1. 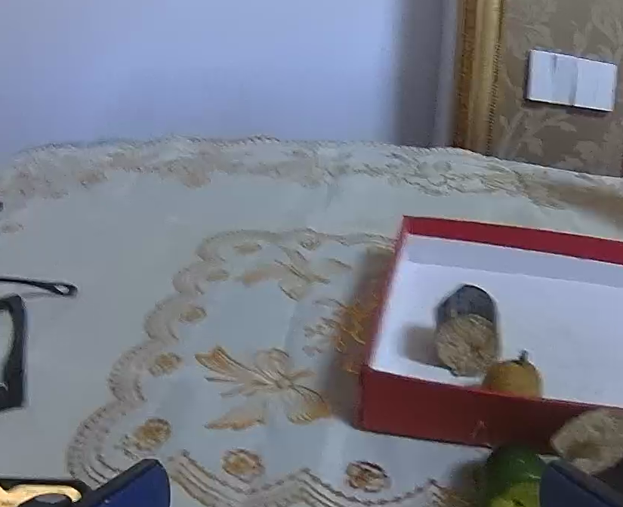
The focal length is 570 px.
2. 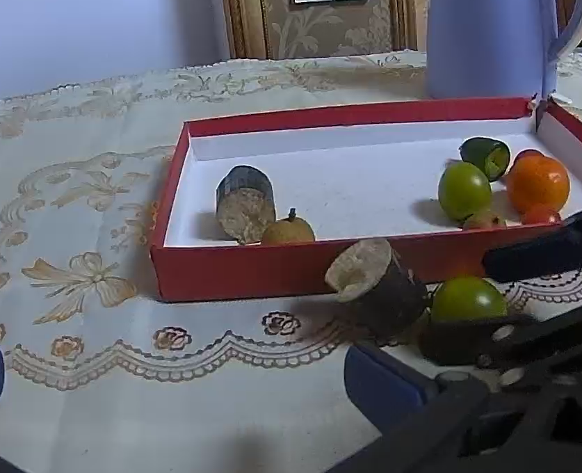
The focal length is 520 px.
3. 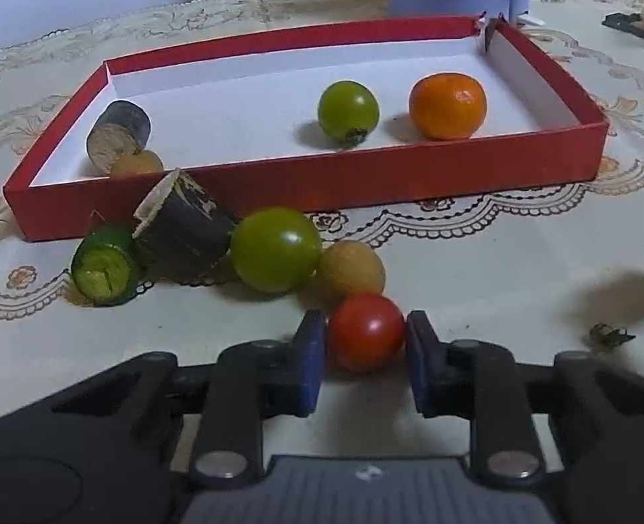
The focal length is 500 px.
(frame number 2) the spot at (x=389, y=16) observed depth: 39.9 inches
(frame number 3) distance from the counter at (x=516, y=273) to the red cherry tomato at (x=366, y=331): 3.2 inches
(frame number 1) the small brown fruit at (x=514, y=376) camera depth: 9.3 inches
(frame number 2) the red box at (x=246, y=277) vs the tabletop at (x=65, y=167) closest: the red box
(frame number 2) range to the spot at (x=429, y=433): 3.2 inches
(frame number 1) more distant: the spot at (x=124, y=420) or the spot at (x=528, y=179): the spot at (x=528, y=179)
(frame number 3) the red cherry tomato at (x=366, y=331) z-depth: 5.9 inches
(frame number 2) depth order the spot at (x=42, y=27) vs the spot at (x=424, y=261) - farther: the spot at (x=42, y=27)
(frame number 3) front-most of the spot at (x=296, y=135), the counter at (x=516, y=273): the counter at (x=516, y=273)
